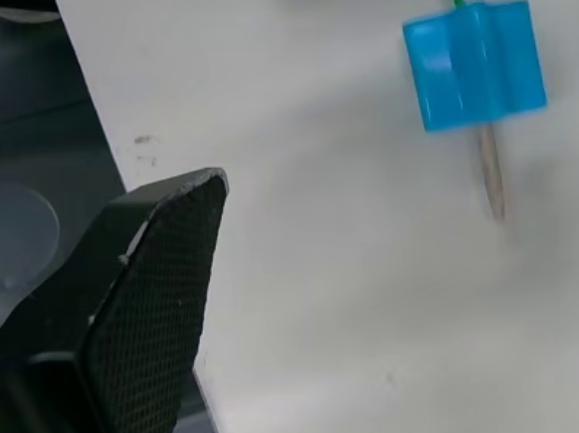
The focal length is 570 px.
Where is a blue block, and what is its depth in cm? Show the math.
Pixel: (473, 53)
Edges: (414, 76), (535, 50)
Span in pixels = sqrt((535 - 414)^2 + (76 - 50)^2) = 124 px
True span: about 3.1 cm
Depth = focal length * true span / span in pixels = 570 * 3.1 / 124 = 14.2 cm
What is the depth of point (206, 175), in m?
0.10
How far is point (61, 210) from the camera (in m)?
0.30
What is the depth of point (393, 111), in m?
0.16
